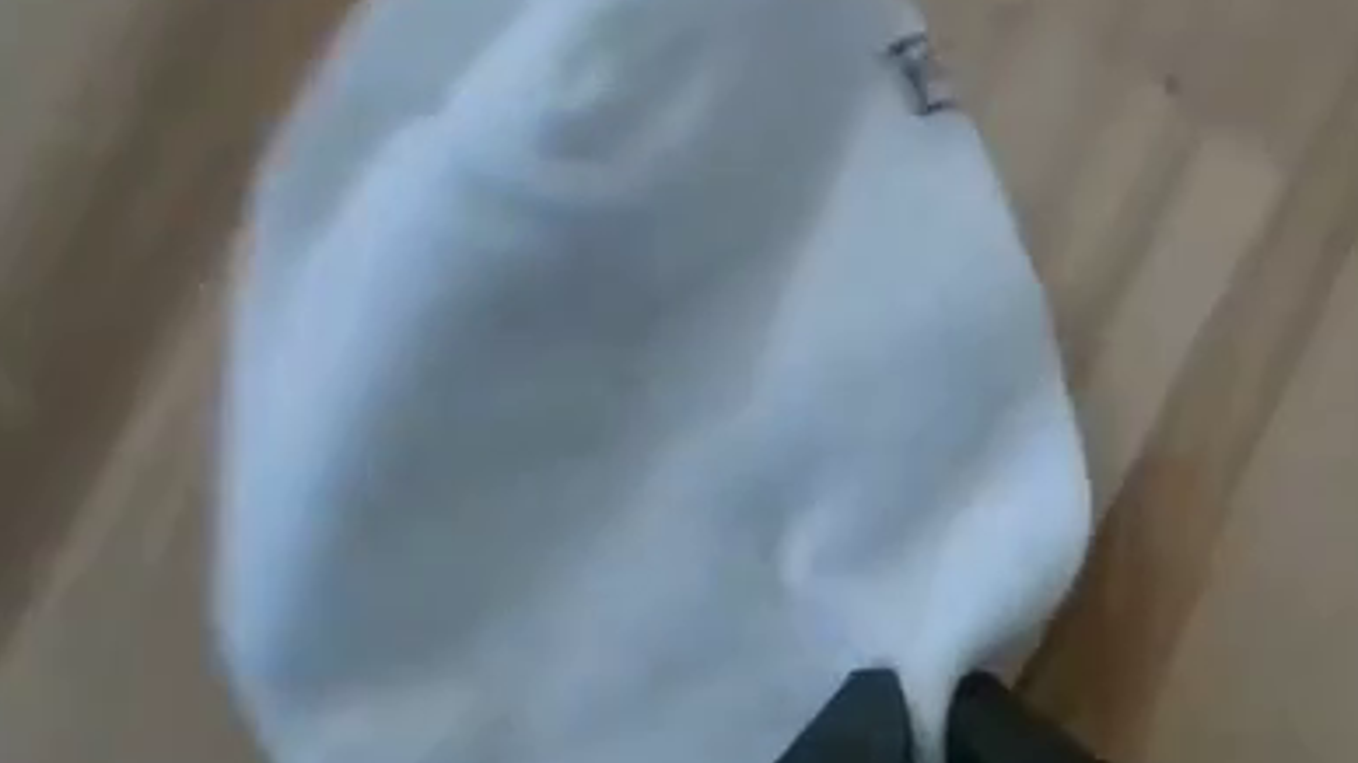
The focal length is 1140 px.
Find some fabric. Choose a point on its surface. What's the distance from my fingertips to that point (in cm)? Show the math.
Where the fingertips would meet: at (928, 730), depth ≈ 11.0 cm
Fabric: at (656, 470), depth ≈ 10.8 cm
Ahead = object depth − fingertip depth = 10.8 − 11.0 = -0.2 cm
Right of the fingertips ≈ -2.6 cm
Down from the fingertips ≈ -2.5 cm
Total distance = √(ahead² + right² + down²) = √((-0.2)² + (-2.6)² + (-2.5)²) = 3.6 cm
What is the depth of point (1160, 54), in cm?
11.7
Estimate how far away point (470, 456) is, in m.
0.10
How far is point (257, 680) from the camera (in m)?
0.10
